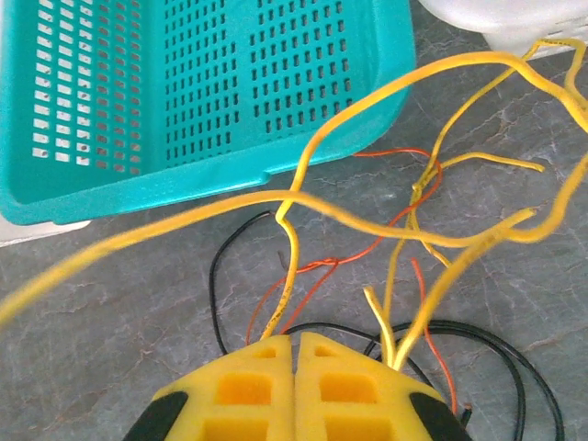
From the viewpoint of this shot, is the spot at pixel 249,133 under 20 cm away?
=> No.
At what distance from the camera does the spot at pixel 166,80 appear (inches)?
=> 12.5 in.
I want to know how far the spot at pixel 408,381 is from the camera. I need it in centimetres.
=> 6.7 cm.
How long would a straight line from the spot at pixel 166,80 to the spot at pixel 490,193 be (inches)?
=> 10.9 in.
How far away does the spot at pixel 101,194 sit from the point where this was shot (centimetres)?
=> 18.5 cm.
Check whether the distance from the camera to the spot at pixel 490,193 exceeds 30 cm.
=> No.
